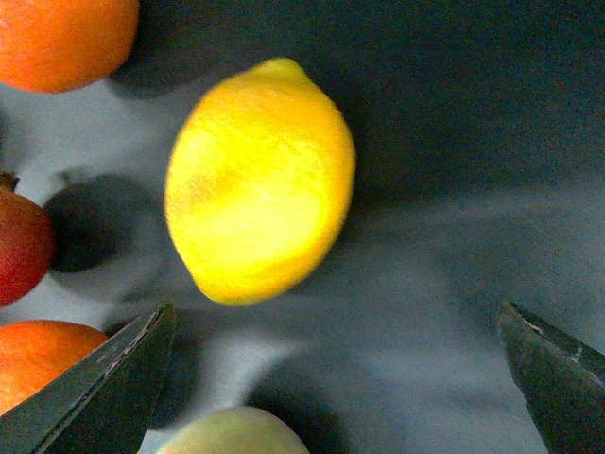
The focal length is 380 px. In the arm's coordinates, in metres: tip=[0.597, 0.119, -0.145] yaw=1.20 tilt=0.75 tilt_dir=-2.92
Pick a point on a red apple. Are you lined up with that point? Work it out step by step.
Red apple: at (19, 241)
Spot straight below the gripper: (387, 298)
Offset right in the picture ≈ -0.174 m
Offset up in the picture ≈ 0.022 m
Picture right, in the arm's axes = (cos(yaw), sin(yaw)) = (cos(1.20), sin(1.20)) = (0.362, 0.932)
Picture up, in the arm's axes = (-sin(yaw), cos(yaw)) = (-0.932, 0.362)
Move = offset right × picture right + offset up × picture up = -0.174 × (0.362, 0.932) + 0.022 × (-0.932, 0.362) = (-0.083, -0.154) m
Target = tip + move = (0.597, 0.119) + (-0.083, -0.154) = (0.514, -0.035) m
Distance to move = √((-0.083)² + (-0.154)²) = 0.175 m
Lined up (within 0.02 m)? 0.175 ≥ 0.02, so no
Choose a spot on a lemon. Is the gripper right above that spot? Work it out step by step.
Lemon: at (260, 180)
Spot straight below the gripper: (387, 298)
Offset right in the picture ≈ -0.024 m
Offset up in the picture ≈ 0.039 m
Picture right, in the arm's axes = (cos(yaw), sin(yaw)) = (cos(1.20), sin(1.20)) = (0.362, 0.932)
Picture up, in the arm's axes = (-sin(yaw), cos(yaw)) = (-0.932, 0.362)
Move = offset right × picture right + offset up × picture up = -0.024 × (0.362, 0.932) + 0.039 × (-0.932, 0.362) = (-0.045, -0.008) m
Target = tip + move = (0.597, 0.119) + (-0.045, -0.008) = (0.552, 0.111) m
Distance to move = √((-0.045)² + (-0.008)²) = 0.046 m
Lined up (within 0.02 m)? 0.046 ≥ 0.02, so no
